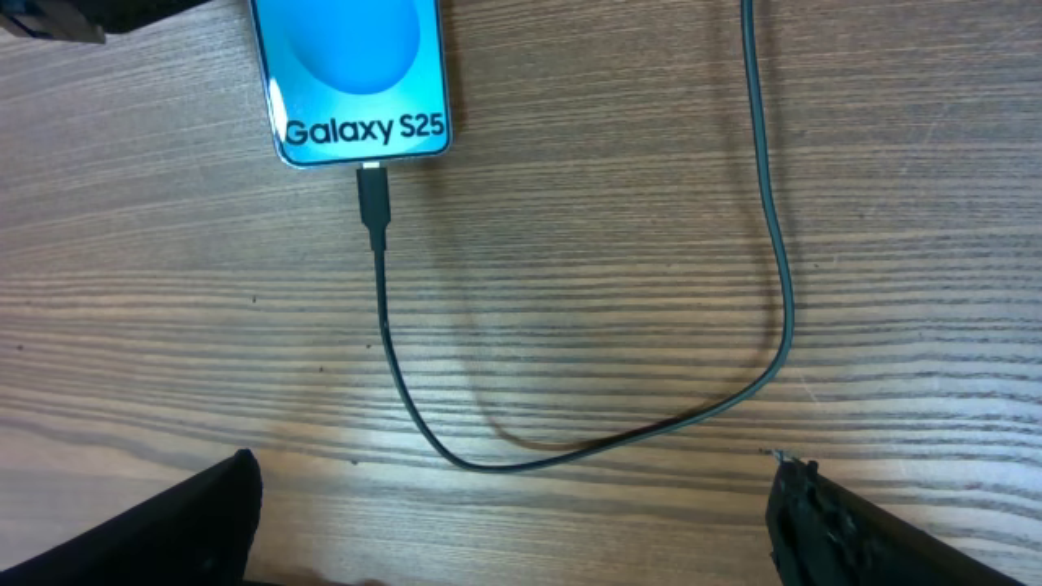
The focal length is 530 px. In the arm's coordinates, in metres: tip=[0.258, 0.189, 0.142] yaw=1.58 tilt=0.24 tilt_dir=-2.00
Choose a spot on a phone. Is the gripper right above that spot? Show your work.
Phone: pixel (352, 56)
Going straight down, the gripper lands at: (592, 262)
Error right in the image ≈ -0.097 m
Error up in the image ≈ 0.085 m
Image right, in the arm's axes = (cos(yaw), sin(yaw)) = (cos(1.58), sin(1.58)) = (-0.009, 1.000)
Image up, in the arm's axes = (-sin(yaw), cos(yaw)) = (-1.000, -0.009)
Move = error right × image right + error up × image up = -0.097 × (-0.009, 1.000) + 0.085 × (-1.000, -0.009) = (-0.084, -0.098) m
Target = tip + move = (0.258, 0.189) + (-0.084, -0.098) = (0.174, 0.091) m
Distance to move = √((-0.084)² + (-0.098)²) = 0.129 m
Lined up (within 0.02 m)? 0.129 ≥ 0.02, so no
